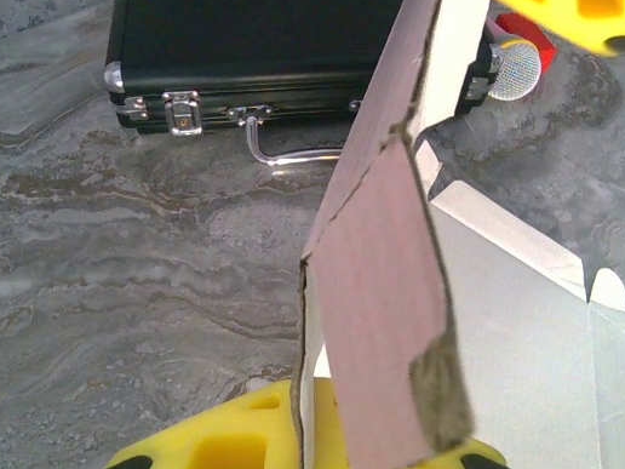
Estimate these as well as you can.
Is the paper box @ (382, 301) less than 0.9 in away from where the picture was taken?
No.
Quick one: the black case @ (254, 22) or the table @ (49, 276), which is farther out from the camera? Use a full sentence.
Of the table @ (49, 276) and the black case @ (254, 22), the one sitting further away is the black case.
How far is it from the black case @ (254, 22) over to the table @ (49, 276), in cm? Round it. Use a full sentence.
Between the black case @ (254, 22) and the table @ (49, 276), the distance is 24 cm.
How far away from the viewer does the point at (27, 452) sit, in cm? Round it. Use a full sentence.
Looking through the camera, the point at (27, 452) is about 25 cm away.
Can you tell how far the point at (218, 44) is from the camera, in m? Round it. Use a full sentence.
Relative to the camera, the point at (218, 44) sits at a depth of 0.34 m.
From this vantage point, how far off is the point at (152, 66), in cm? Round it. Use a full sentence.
In camera coordinates, the point at (152, 66) has a depth of 33 cm.
